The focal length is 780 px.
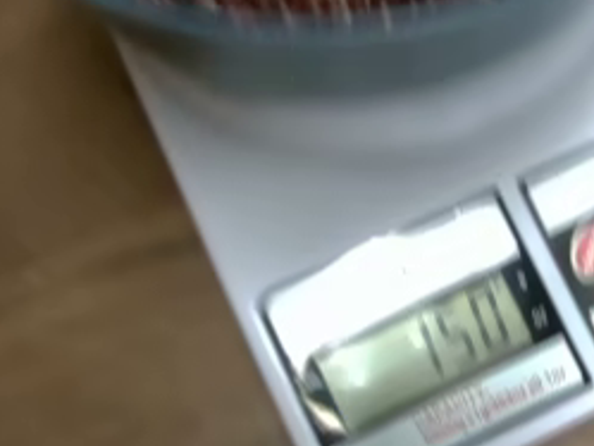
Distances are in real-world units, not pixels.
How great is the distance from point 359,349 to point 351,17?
79 millimetres

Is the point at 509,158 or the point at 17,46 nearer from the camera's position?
the point at 509,158

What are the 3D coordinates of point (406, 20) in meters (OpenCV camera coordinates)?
(0.018, -0.032, 0.124)

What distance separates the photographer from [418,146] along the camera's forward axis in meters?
0.203

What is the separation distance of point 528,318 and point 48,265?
13.3 cm

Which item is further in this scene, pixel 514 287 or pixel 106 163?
pixel 106 163

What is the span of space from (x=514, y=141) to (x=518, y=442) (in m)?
0.078

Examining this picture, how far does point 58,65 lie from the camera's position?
253 millimetres

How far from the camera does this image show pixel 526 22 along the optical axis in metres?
0.142

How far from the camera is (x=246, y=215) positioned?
8.07 inches

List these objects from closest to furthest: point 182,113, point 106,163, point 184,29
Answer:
point 184,29 → point 182,113 → point 106,163

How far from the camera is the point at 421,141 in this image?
203mm

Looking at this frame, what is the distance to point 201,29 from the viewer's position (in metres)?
0.130

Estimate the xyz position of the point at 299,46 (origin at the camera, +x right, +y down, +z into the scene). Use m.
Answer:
(0.001, -0.028, 0.131)

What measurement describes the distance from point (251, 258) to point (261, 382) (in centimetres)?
3.5

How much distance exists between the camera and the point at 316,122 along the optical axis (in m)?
0.203

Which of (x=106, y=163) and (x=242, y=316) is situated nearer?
(x=242, y=316)

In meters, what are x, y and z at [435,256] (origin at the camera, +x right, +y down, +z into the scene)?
(0.035, 0.008, 0.195)

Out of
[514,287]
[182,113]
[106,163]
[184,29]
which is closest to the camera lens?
[184,29]

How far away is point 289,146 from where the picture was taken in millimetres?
208

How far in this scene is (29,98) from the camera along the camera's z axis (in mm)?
250

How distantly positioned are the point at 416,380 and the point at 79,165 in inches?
4.63
